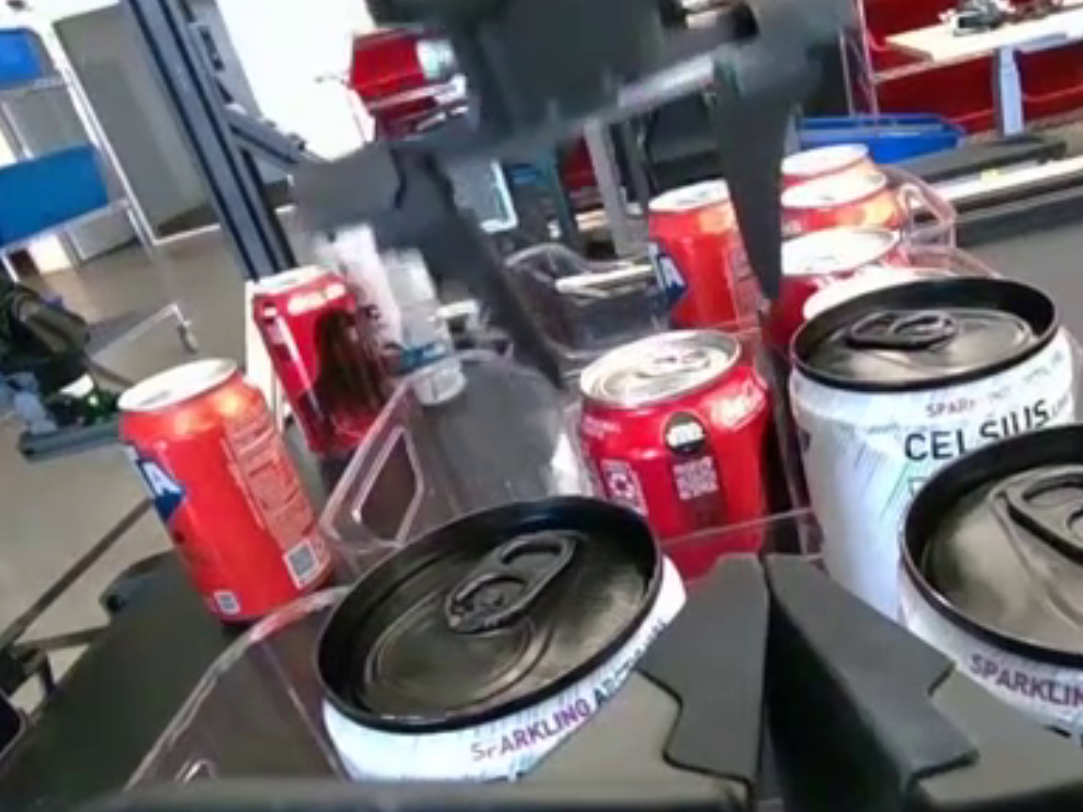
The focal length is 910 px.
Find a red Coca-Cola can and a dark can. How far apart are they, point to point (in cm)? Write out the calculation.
Red Coca-Cola can: at (675, 424), depth ≈ 27.7 cm
Dark can: at (486, 635), depth ≈ 13.1 cm
Offset in the image plane ≈ 4.1 cm
Depth offset = 27.7 - 13.1 = 14.6 cm
Total distance = √(offset in the image plane² + depth offset²) = √(4.1² + 14.6²) = 15.2 cm
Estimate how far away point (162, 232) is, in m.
4.564
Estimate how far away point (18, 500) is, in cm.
333.7
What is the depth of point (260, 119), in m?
0.717
